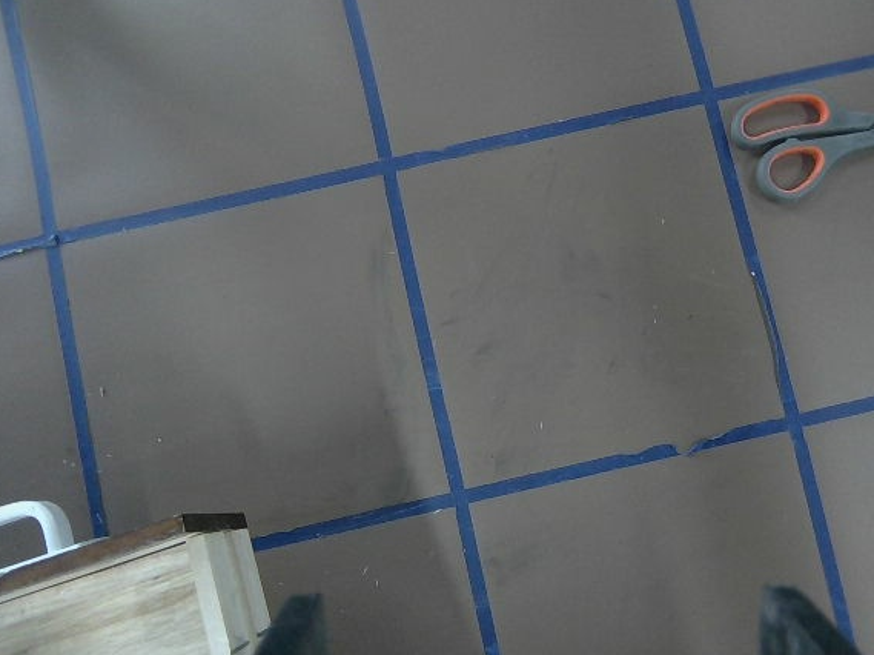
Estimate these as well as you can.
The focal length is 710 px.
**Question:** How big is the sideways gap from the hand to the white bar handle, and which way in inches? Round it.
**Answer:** left: 9

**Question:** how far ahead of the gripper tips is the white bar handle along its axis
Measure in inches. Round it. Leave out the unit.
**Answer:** 7

